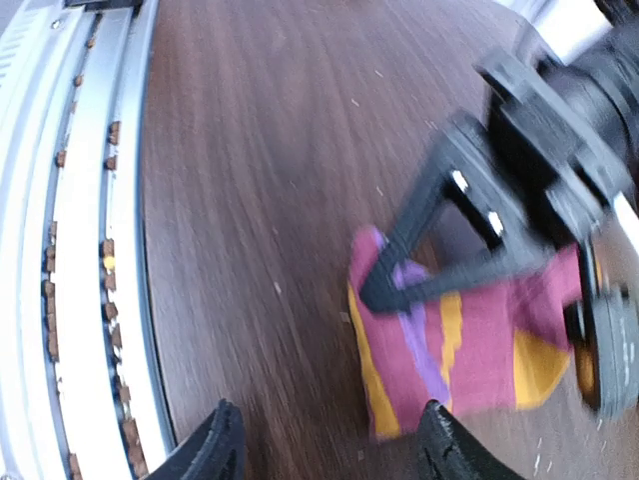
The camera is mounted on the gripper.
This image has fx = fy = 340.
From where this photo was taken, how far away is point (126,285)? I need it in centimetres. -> around 12.7 cm
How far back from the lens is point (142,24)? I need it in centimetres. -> around 18.9 cm
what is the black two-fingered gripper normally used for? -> Grasping and moving objects
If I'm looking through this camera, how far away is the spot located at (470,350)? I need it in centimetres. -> around 16.1 cm
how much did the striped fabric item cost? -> Can't tell the price from a photo.
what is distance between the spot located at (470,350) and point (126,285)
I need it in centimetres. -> around 17.0 cm
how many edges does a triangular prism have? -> A triangular prism has nine edges.
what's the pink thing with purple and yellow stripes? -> It looks like a piece of soft striped fabric, possibly a folded sock or cloth.
